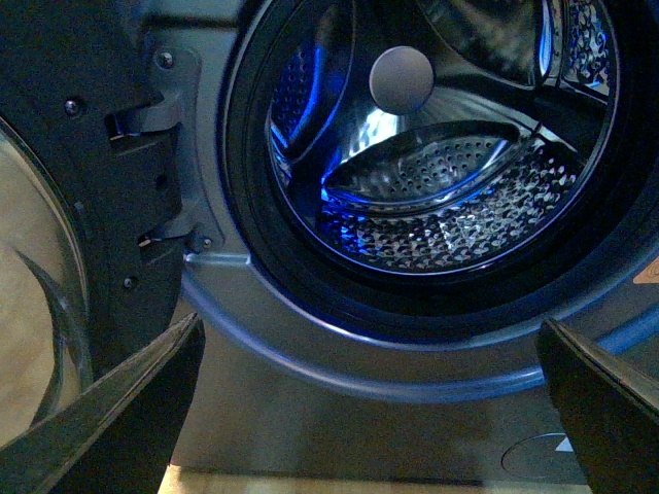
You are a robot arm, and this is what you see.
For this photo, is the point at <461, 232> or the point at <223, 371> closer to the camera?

The point at <223, 371>.

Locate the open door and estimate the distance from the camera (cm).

<62, 257>, 22.3 cm

